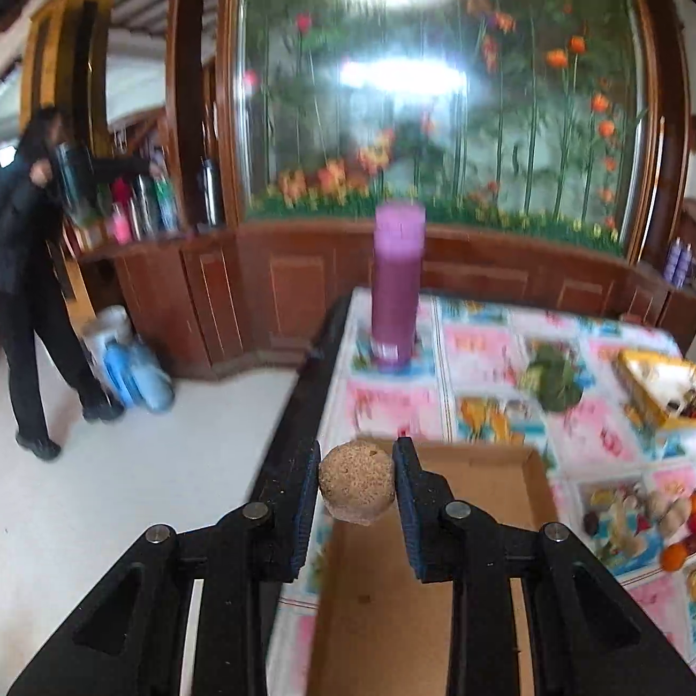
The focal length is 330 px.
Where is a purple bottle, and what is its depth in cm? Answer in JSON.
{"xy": [397, 284], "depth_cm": 40.1}
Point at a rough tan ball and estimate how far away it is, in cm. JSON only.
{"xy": [357, 486], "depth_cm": 10.3}
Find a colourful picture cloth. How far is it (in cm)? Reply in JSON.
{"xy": [492, 354], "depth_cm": 50.2}
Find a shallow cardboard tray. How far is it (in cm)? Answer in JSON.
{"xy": [492, 482], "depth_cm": 31.6}
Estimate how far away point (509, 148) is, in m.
1.006
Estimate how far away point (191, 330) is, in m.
1.363
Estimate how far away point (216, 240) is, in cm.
119.8
